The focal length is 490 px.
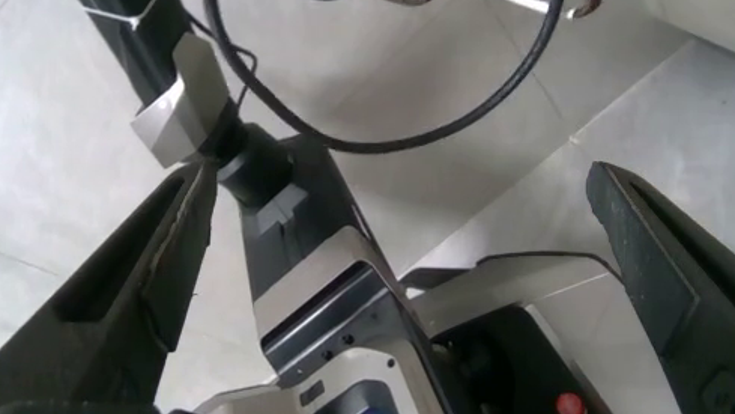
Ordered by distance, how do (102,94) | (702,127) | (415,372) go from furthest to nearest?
(702,127), (102,94), (415,372)

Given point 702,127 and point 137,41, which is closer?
point 137,41

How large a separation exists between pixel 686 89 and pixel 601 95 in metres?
0.129

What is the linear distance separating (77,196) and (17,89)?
15.2 centimetres

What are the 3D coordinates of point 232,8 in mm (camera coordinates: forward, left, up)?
(624, 174, 256)

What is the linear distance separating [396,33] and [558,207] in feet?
1.395

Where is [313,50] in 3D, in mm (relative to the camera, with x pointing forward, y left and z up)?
(684, 76, 220)

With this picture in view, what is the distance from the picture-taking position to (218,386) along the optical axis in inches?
38.99

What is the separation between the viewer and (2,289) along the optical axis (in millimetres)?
693

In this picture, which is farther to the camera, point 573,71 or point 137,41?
point 573,71

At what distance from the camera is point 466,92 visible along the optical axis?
79.4 centimetres

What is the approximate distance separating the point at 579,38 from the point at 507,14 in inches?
5.77

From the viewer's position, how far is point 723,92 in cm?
76.6

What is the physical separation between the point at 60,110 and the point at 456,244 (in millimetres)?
701

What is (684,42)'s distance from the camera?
844 millimetres

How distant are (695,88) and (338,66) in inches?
23.24

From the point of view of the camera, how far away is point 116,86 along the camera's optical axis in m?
0.585

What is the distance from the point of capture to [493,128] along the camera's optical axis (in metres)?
0.860

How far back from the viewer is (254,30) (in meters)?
0.647

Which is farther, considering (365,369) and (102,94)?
(102,94)

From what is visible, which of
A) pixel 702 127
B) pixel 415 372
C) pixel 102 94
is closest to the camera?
pixel 415 372

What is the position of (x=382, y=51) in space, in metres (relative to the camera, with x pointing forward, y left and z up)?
(0.709, -0.022, 0.226)

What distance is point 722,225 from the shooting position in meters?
0.688
